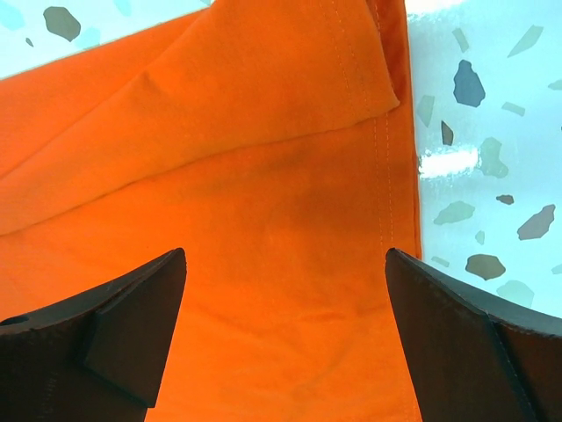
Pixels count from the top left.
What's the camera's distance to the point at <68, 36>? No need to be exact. Depth: 18 cm.
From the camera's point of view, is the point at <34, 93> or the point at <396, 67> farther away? My answer is the point at <34, 93>.
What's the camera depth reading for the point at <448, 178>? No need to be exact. It's 18 cm away.
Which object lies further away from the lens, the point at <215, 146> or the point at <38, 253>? The more distant is the point at <38, 253>.
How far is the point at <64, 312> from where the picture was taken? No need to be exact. I'd estimate 8 cm.
